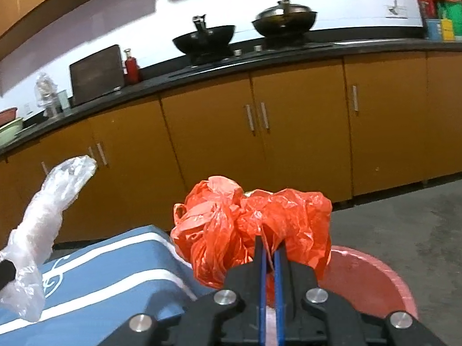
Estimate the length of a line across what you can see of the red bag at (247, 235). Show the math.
Real size ≈ 9.0 cm
Edges: (175, 225), (330, 247)
Size in the image = √((330 - 175)² + (247 - 225)²) = 157 px
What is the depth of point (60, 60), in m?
1.34
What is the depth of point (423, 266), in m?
0.88
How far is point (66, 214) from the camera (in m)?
1.22
